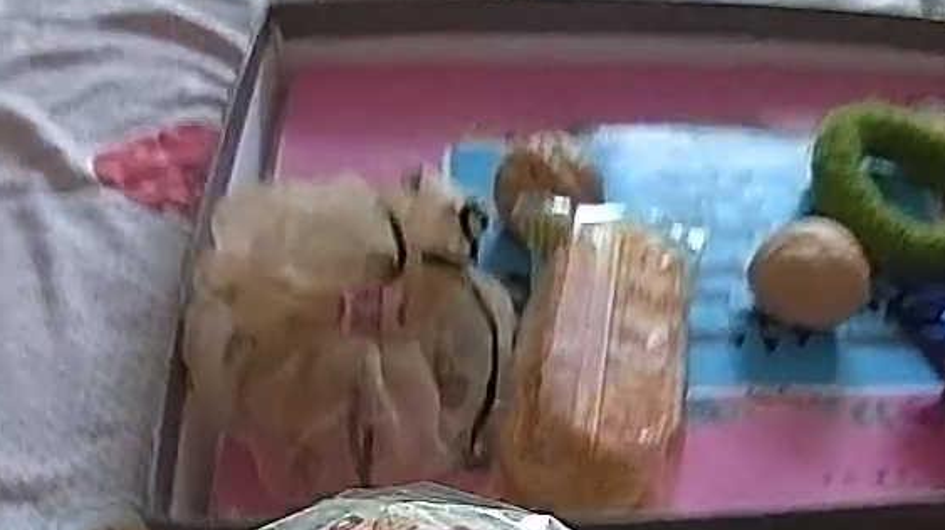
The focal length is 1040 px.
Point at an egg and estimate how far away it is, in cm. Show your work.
Position in the image: (811, 274)
Opposite edges: (783, 225), (834, 327)
Span in pixels = √((834 - 783)² + (327 - 225)²) = 114 px
Real span ≈ 3.3 cm
Distance from the camera = focal length · real span / span in pixels = 1040 · 3.3 / 114 = 30.1 cm
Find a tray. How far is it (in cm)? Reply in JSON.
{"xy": [821, 472], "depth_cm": 26.6}
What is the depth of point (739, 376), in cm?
28.7
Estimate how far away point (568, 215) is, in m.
0.287
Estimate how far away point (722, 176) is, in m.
0.348
